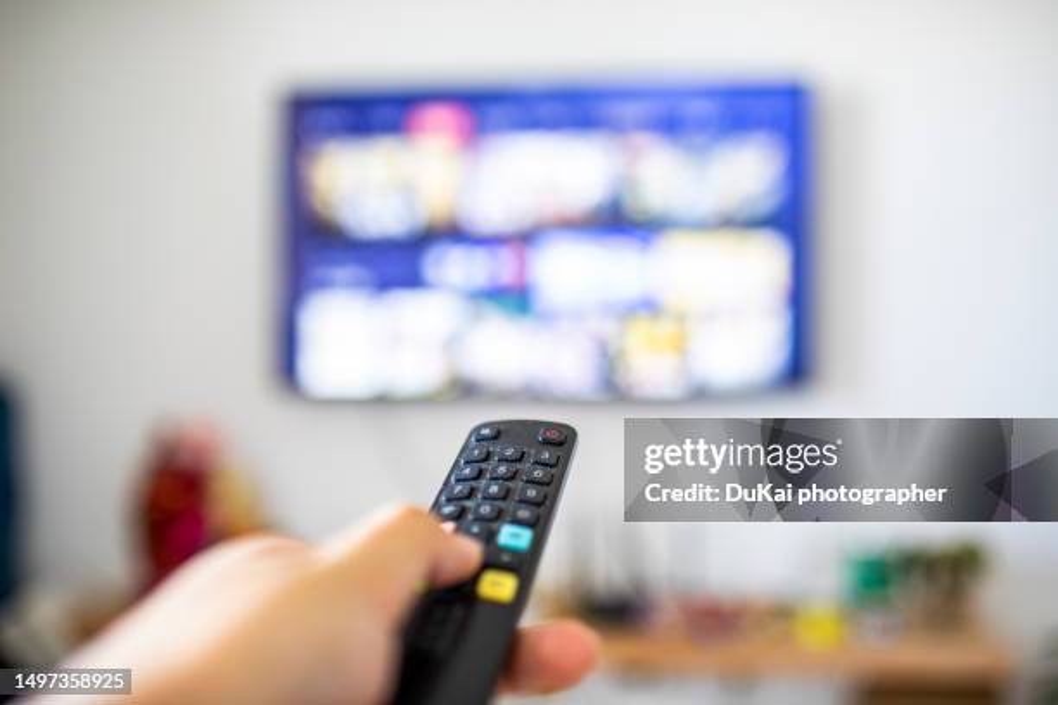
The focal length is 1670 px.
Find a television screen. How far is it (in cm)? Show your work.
Position in the image: (545, 239)
Opposite edges: (291, 249), (804, 234)
Size in the image = √((804 − 291)² + (249 − 234)²) = 513 px
True size ≈ 117.8 cm
Distance = focal length × true size / size in the image = 1670 × 117.8 / 513 = 383.5 cm
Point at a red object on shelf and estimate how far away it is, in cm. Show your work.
Position in the image: (177, 498)
Opposite edges: (152, 586), (191, 424)
Size in the image = √((191 − 152)² + (586 − 424)²) = 167 px
True size ≈ 37.3 cm
Distance = focal length × true size / size in the image = 1670 × 37.3 / 167 = 373.0 cm
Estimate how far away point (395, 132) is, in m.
3.878
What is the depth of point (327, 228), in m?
3.905
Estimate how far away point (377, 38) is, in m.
3.995
